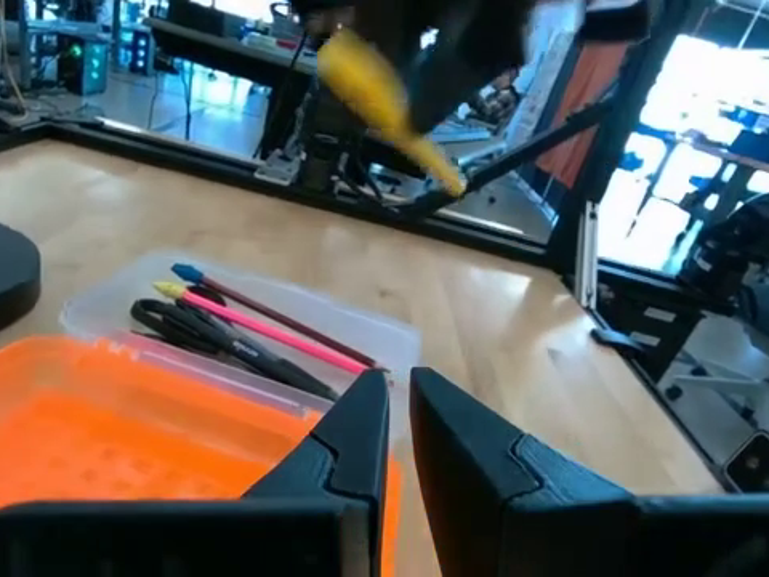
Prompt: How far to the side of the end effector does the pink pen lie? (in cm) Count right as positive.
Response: -13.7

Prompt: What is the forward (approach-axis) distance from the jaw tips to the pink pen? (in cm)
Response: 25.8

